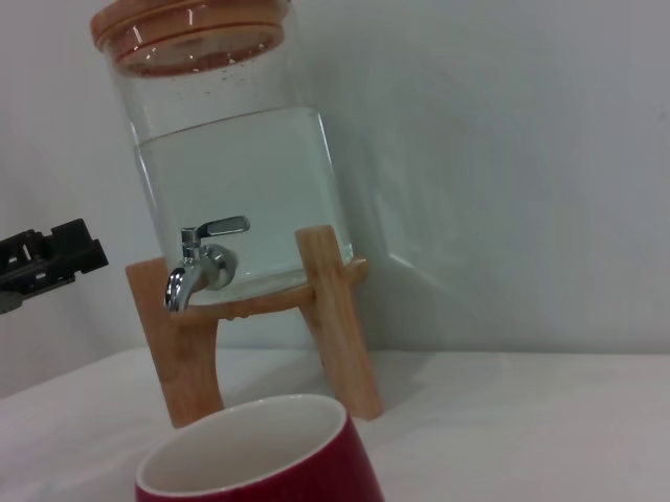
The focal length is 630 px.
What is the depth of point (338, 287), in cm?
44.0
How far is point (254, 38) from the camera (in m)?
0.469
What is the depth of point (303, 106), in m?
0.494
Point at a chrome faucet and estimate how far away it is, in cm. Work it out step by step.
Position in the image: (207, 267)
Endpoints: (183, 257), (234, 270)
Span in the image = √((234 − 183)² + (270 − 257)²) = 53 px
True span ≈ 3.9 cm
Depth = focal length × true span ÷ span in the image = 630 × 3.9 ÷ 53 = 46.4 cm
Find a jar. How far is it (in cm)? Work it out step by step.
Position in the image: (207, 72)
Endpoints: (138, 160), (318, 115)
Span in the image = √((318 − 138)² + (160 − 115)²) = 186 px
True span ≈ 14.2 cm
Depth = focal length × true span ÷ span in the image = 630 × 14.2 ÷ 186 = 48.1 cm
